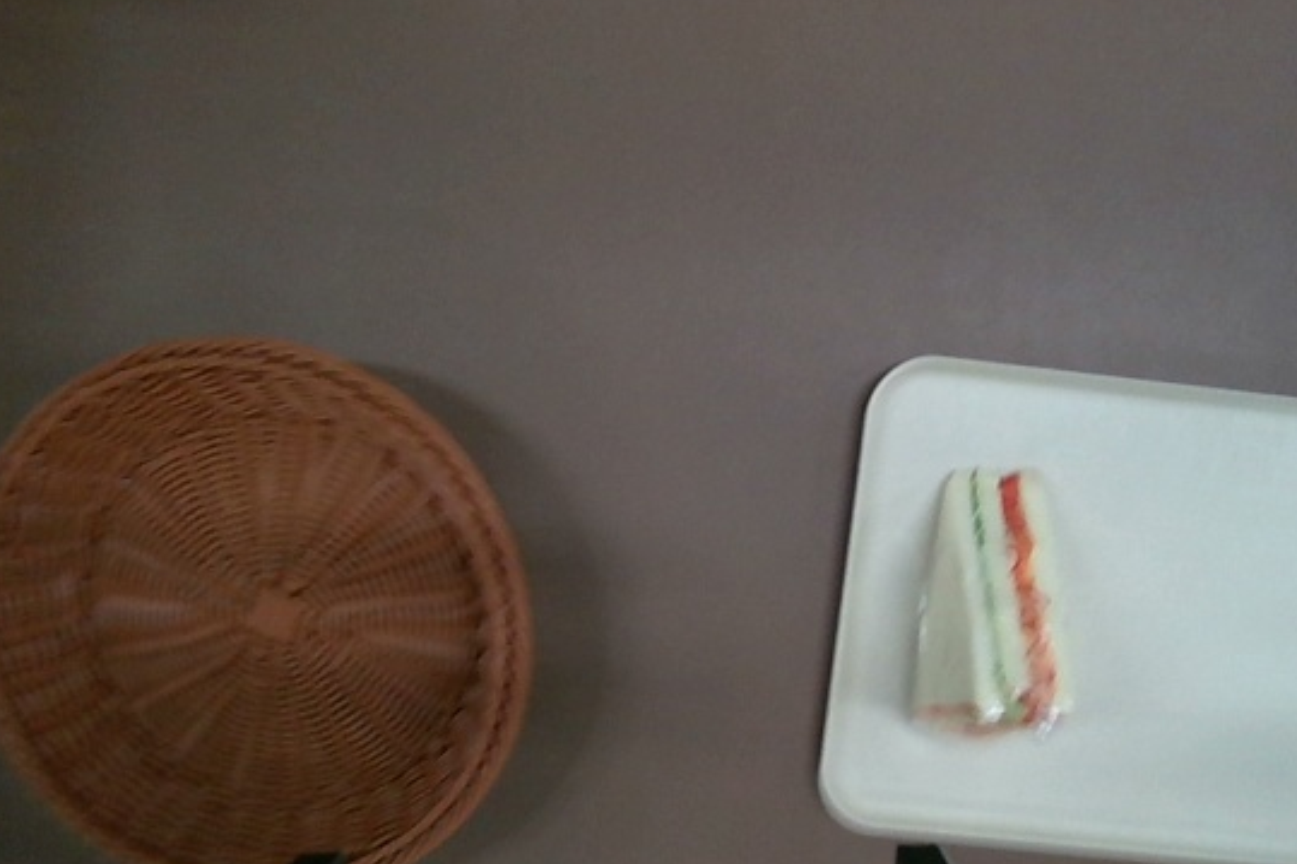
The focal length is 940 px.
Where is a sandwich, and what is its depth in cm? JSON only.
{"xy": [995, 602], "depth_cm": 49.4}
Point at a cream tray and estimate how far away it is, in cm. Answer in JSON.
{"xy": [1266, 660], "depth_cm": 52.4}
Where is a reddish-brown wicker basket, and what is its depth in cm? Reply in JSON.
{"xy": [234, 598], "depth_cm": 50.6}
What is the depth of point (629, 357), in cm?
50.2
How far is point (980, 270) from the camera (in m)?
0.49
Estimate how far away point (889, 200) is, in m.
0.49
